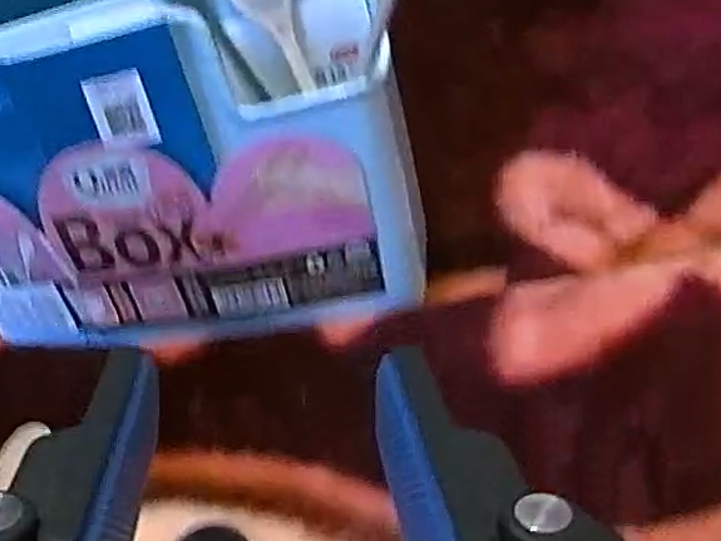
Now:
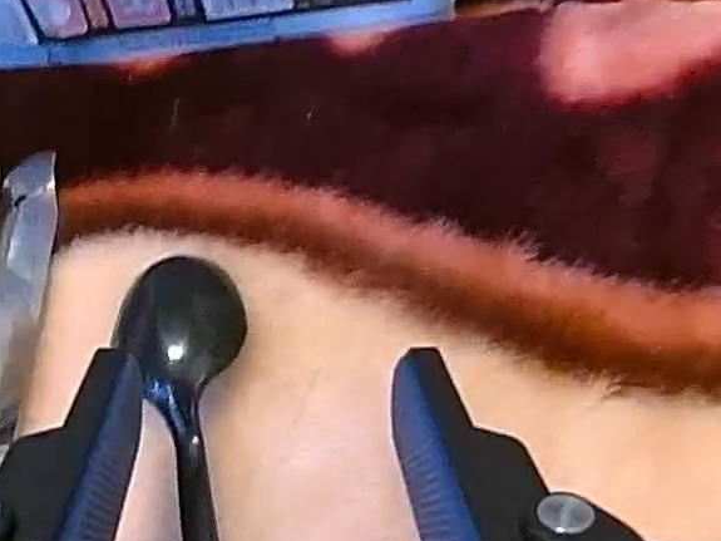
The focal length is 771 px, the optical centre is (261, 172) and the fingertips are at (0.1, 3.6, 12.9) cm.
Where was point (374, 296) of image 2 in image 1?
out of view
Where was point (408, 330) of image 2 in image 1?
out of view
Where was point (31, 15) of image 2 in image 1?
[71, 308]
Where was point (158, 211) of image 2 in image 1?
[188, 485]
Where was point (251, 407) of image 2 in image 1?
out of view
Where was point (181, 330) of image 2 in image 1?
out of view
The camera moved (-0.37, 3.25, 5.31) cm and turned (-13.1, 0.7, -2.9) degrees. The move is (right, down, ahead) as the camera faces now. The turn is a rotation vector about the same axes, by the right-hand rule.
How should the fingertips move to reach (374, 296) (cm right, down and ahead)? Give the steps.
In image 1: out of view, so can't triangulate
Depth: about 15.4 cm
Right of the camera = (x - centre x) * depth / focal length = (374 - 261) * 15.4 / 771 = 2.3 cm
Down from the camera = (y - centre y) * depth / focal length = (296 - 172) * 15.4 / 771 = 2.5 cm
From the fingertips = (right, down, depth) - fingertips = (2.3, 2.5, 15.4) - (0.1, 3.6, 12.9) = (2.2, -1.1, 2.5) cm
If I closed now, would that point be between the fingertips? no
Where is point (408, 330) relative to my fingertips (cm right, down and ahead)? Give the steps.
In image 1: out of view, so can't triangulate
Depth: about 14.7 cm
Right of the camera = (x - centre x) * depth / focal length = (408 - 261) * 14.7 / 771 = 2.8 cm
Down from the camera = (y - centre y) * depth / focal length = (330 - 172) * 14.7 / 771 = 3.0 cm
From the fingertips = (right, down, depth) - fingertips = (2.8, 3.0, 14.7) - (0.1, 3.6, 12.9) = (2.7, -0.6, 1.8) cm
If I closed now, would that point be between the fingertips? no
